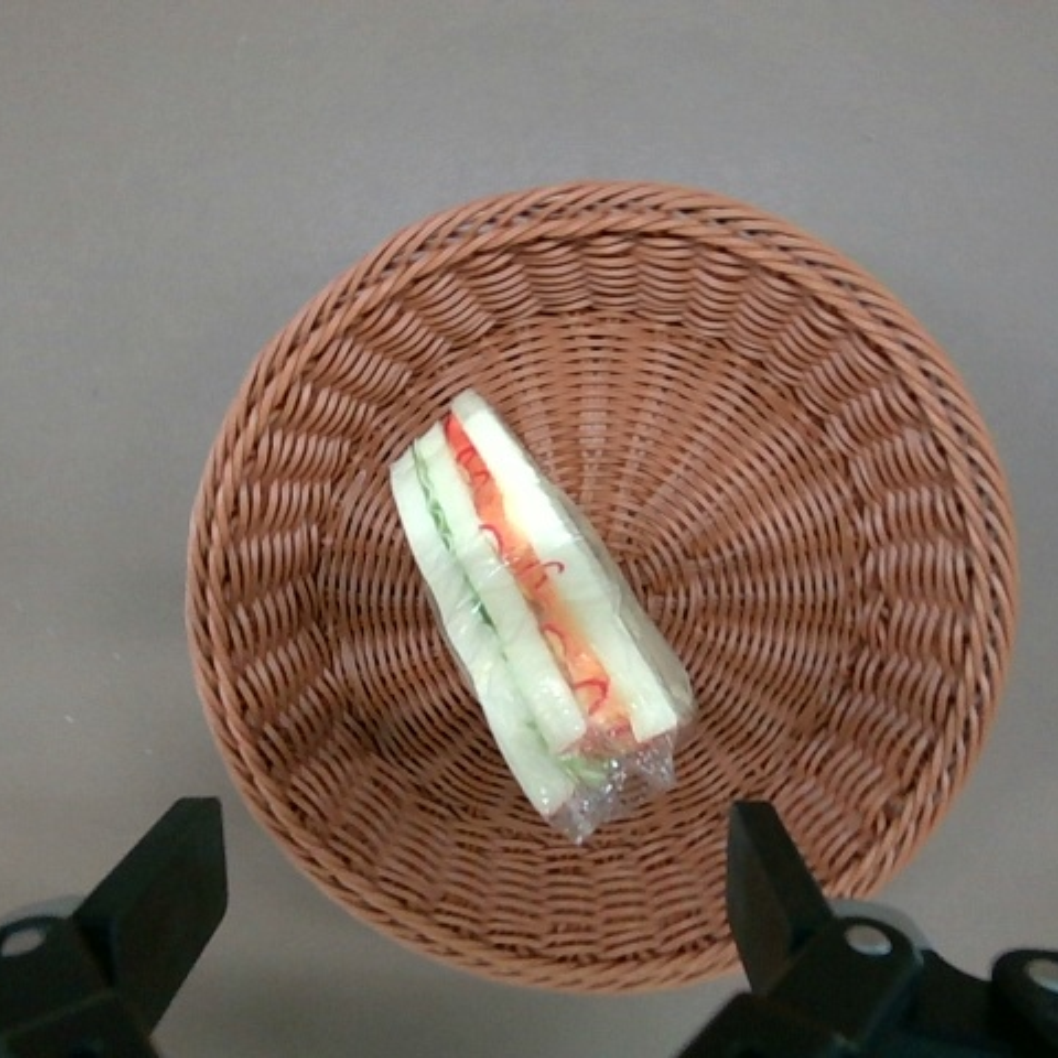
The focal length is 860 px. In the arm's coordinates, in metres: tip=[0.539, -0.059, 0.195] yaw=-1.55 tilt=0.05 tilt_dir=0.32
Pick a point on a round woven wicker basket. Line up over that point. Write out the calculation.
Round woven wicker basket: at (805, 397)
Where the gripper would land: (506, 691)
Offset right in the image ≈ 0.110 m
Offset up in the image ≈ 0.086 m
Image right, in the arm's axes = (cos(yaw), sin(yaw)) = (cos(-1.55), sin(-1.55)) = (0.021, -1.000)
Image up, in the arm's axes = (-sin(yaw), cos(yaw)) = (1.000, 0.021)
Move = offset right * image right + offset up * image up = 0.110 * (0.021, -1.000) + 0.086 * (1.000, 0.021) = (0.088, -0.108) m
Target = tip + move = (0.539, -0.059) + (0.088, -0.108) = (0.627, -0.167) m
Length of the move = sqrt(0.088^2 + (-0.108)^2) = 0.139 m
Lined up before the move (within 0.02 m)? 0.139 >= 0.02, so no
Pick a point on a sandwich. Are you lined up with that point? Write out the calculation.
Sandwich: at (536, 622)
Where the gripper would land: (506, 691)
Offset right in the image ≈ 0.008 m
Offset up in the image ≈ 0.018 m
Image right, in the arm's axes = (cos(yaw), sin(yaw)) = (cos(-1.55), sin(-1.55)) = (0.021, -1.000)
Image up, in the arm's axes = (-sin(yaw), cos(yaw)) = (1.000, 0.021)
Move = offset right * image right + offset up * image up = 0.008 * (0.021, -1.000) + 0.018 * (1.000, 0.021) = (0.018, -0.008) m
Target = tip + move = (0.539, -0.059) + (0.018, -0.008) = (0.557, -0.067) m
Length of the move = sqrt(0.018^2 + (-0.008)^2) = 0.01970 m
Lined up (within 0.02 m)? 0.01970 < 0.02, so yes
